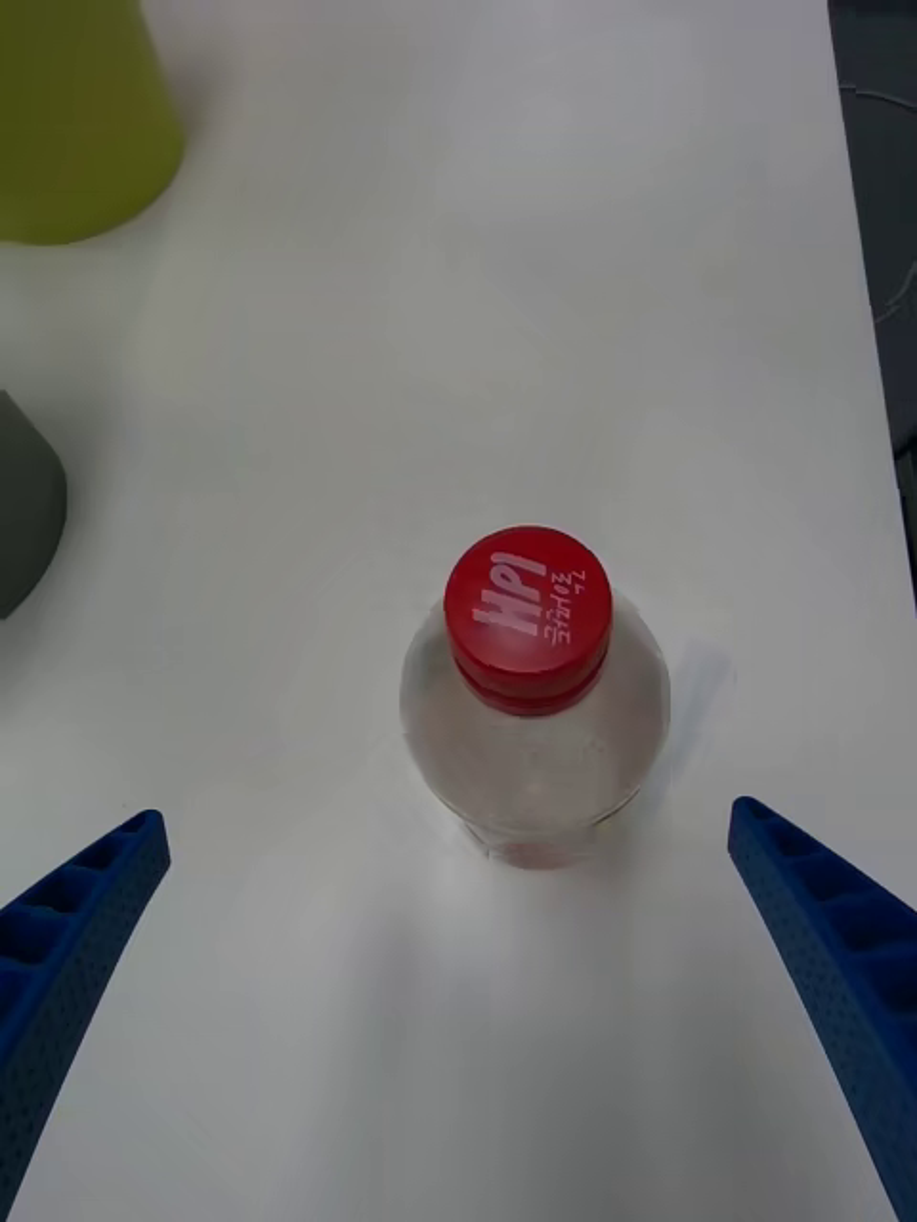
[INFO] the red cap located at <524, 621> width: 2.9 cm
